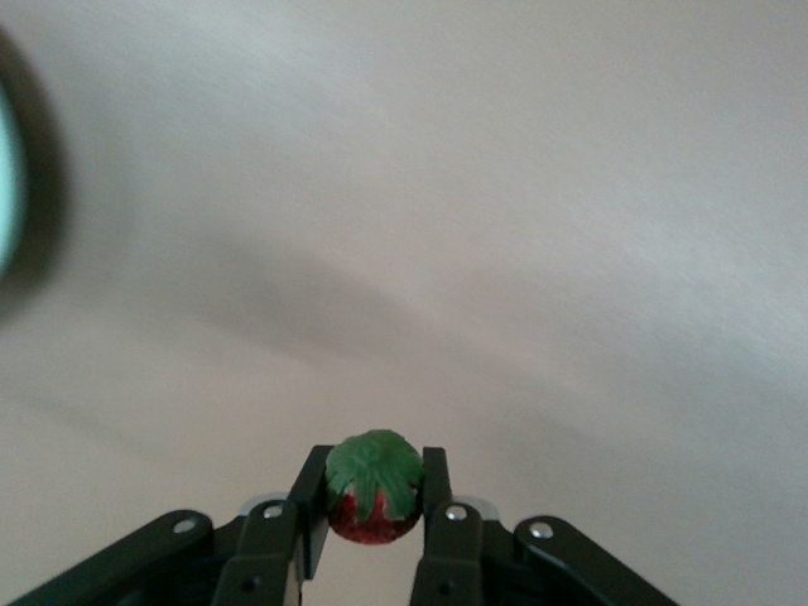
1. Quick check: width of the strawberry seen at (374, 470)? Answer in a sentence.
I'd estimate 25 mm.
